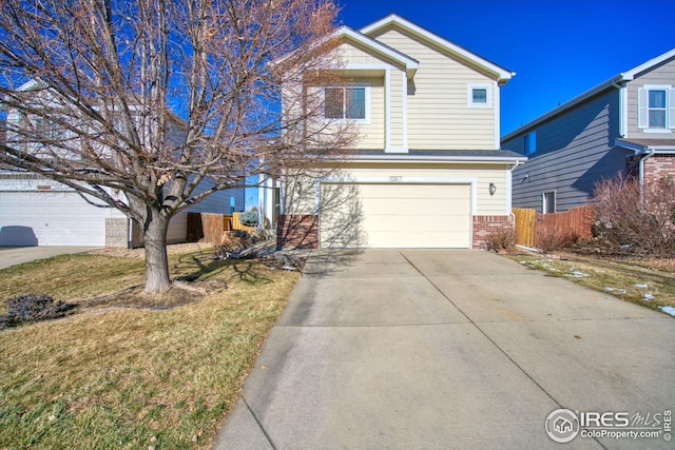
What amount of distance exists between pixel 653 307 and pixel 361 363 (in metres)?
4.82

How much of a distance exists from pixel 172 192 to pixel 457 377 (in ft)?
17.2

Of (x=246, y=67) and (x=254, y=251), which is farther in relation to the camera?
(x=254, y=251)

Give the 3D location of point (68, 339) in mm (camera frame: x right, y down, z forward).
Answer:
(-3245, 1384, 3852)

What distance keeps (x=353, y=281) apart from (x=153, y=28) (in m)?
5.47

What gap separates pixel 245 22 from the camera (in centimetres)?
438

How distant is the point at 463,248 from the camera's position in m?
10.6

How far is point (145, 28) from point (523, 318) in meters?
6.97

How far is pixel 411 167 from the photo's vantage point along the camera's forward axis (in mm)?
10492

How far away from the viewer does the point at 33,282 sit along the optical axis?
6969 mm

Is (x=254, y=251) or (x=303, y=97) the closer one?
(x=303, y=97)

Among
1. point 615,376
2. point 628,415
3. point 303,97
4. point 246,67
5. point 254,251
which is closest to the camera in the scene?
point 628,415

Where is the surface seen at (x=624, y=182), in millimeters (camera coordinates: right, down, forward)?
(9371, -1376, 10430)

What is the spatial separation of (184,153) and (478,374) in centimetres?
499

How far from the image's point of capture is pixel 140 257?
406 inches

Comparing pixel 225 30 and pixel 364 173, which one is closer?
pixel 225 30

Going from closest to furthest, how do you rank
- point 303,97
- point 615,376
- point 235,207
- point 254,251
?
1. point 615,376
2. point 303,97
3. point 254,251
4. point 235,207

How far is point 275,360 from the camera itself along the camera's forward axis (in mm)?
3393

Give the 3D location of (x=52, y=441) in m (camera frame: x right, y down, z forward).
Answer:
(-1.99, 1.51, 2.23)

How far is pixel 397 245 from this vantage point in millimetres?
10625

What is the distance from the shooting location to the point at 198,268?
8250mm

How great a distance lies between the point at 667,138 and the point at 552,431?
51.3ft

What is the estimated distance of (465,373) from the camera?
3127mm
